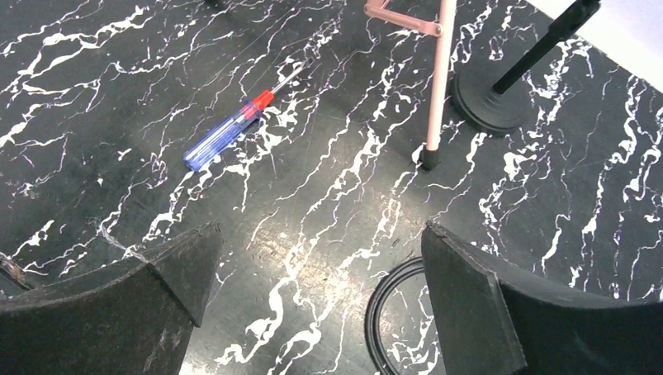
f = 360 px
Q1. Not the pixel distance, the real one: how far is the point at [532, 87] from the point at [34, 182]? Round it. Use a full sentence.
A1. From the point at [532, 87] to the point at [34, 182] it is 61 cm.

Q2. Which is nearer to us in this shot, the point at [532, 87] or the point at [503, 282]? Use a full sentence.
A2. Of the point at [532, 87] and the point at [503, 282], the camera is closer to the point at [503, 282].

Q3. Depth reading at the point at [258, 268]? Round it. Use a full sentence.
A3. From the lens, the point at [258, 268] is about 35 cm away.

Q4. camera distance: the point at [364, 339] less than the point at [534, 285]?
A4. No

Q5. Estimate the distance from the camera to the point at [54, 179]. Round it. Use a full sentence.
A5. The point at [54, 179] sits 35 cm from the camera.

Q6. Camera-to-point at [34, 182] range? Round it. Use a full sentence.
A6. The distance from the camera to the point at [34, 182] is 34 cm.

